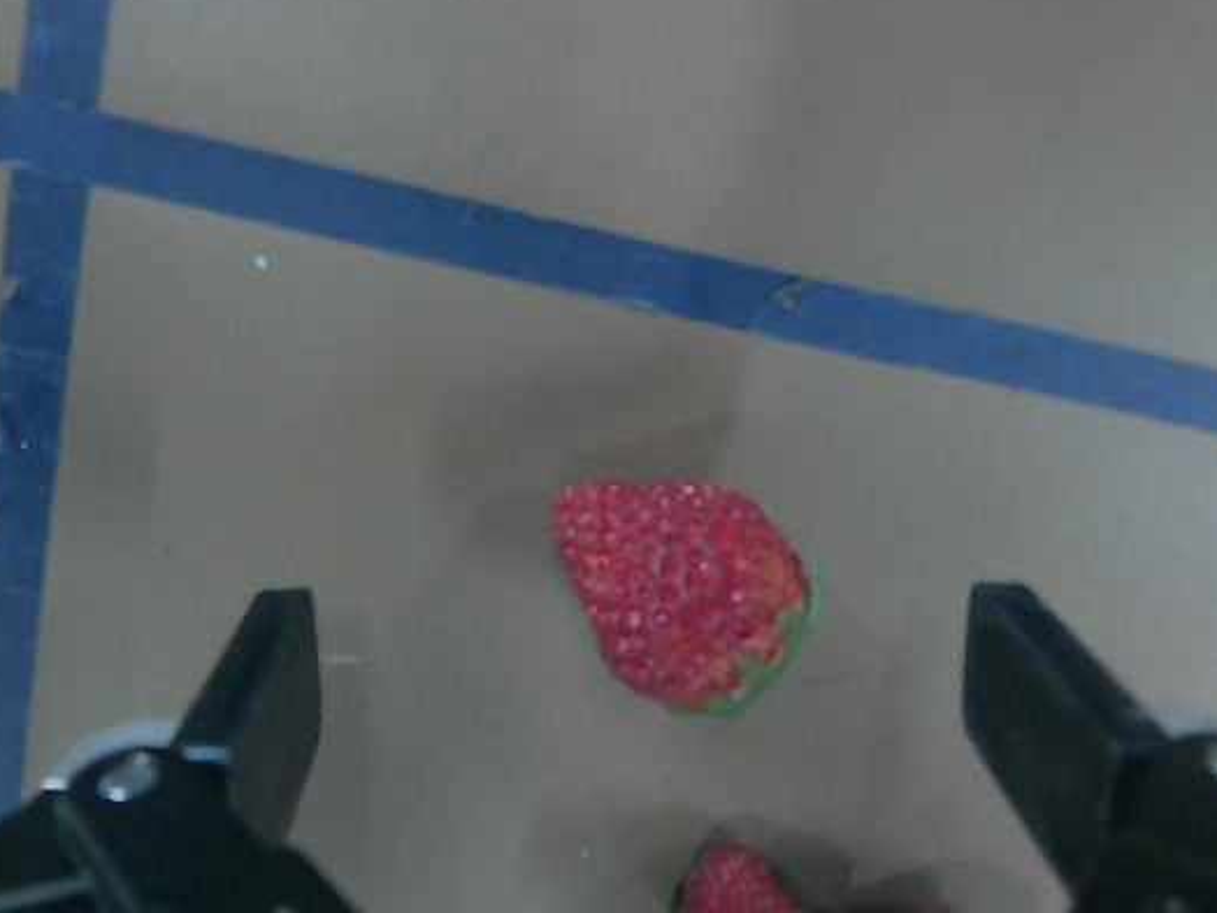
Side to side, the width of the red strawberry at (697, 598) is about 2.9 cm.
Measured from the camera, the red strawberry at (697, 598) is 14.5 cm away.
